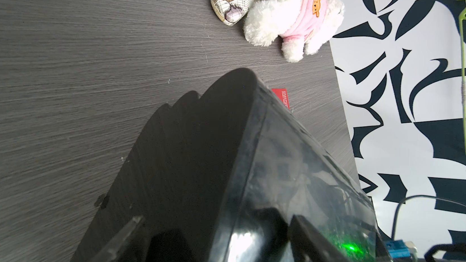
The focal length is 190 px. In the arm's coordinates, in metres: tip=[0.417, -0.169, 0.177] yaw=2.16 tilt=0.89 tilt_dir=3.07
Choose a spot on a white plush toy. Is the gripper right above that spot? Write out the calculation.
White plush toy: at (300, 14)
Spot straight below the gripper: (214, 227)
Gap right in the picture ≈ 0.289 m
Gap up in the picture ≈ 0.310 m
Picture right, in the arm's axes = (cos(yaw), sin(yaw)) = (cos(2.16), sin(2.16)) = (-0.556, 0.831)
Picture up, in the arm's axes = (-sin(yaw), cos(yaw)) = (-0.831, -0.556)
Move = gap right * picture right + gap up * picture up = 0.289 * (-0.556, 0.831) + 0.310 * (-0.831, -0.556) = (-0.418, 0.068) m
Goal = tip + move = (0.417, -0.169) + (-0.418, 0.068) = (-0.001, -0.101) m
Distance to move = sqrt((-0.418)^2 + 0.068^2) = 0.423 m
Lined up (within 0.02 m)? 0.423 >= 0.02, so no
